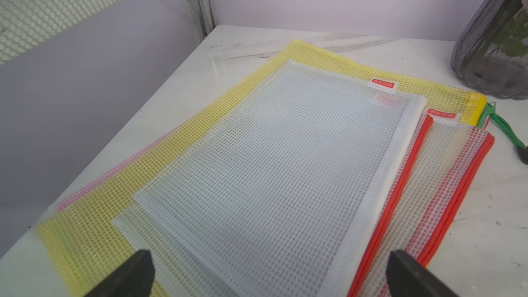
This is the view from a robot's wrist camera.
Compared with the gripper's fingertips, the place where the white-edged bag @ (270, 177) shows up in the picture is higher.
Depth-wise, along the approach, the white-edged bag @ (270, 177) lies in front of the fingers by 0.11 m.
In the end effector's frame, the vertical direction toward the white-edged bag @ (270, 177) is down.
